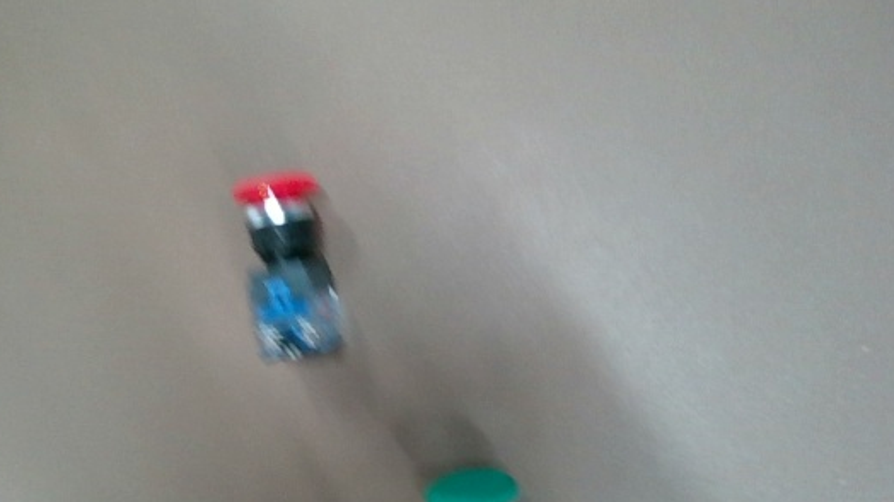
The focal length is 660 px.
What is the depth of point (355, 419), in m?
0.308
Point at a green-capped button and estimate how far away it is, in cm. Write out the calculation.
Pixel: (468, 492)
Edges: (425, 494), (517, 494)
Apparent span = 517 - 425 = 92 px
Actual span ≈ 3.8 cm
Distance = focal length × actual span / apparent span = 660 × 3.8 / 92 = 27.3 cm
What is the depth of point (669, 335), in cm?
27.5
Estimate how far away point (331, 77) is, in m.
0.314
